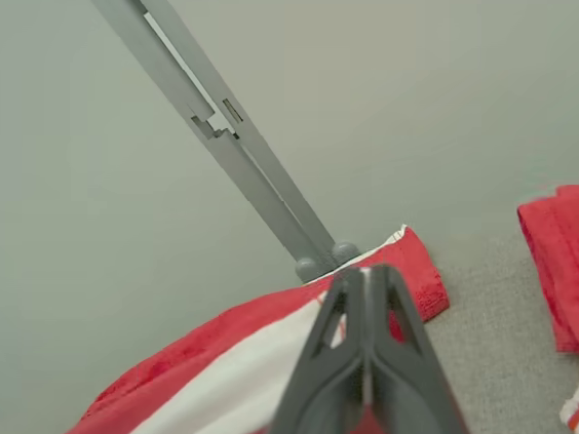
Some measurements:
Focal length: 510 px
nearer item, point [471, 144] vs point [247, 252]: point [471, 144]
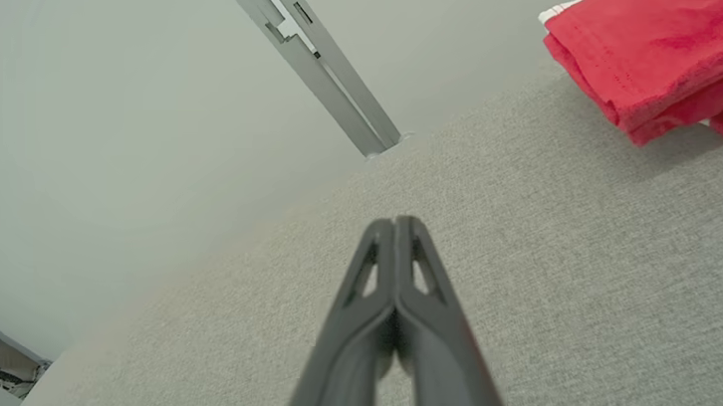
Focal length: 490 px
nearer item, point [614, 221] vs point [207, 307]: point [614, 221]
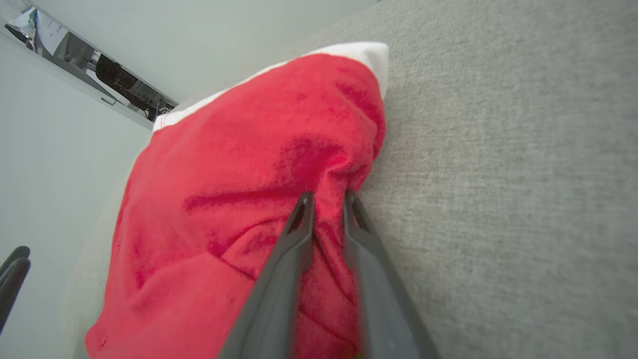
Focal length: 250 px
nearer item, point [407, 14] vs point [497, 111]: point [497, 111]
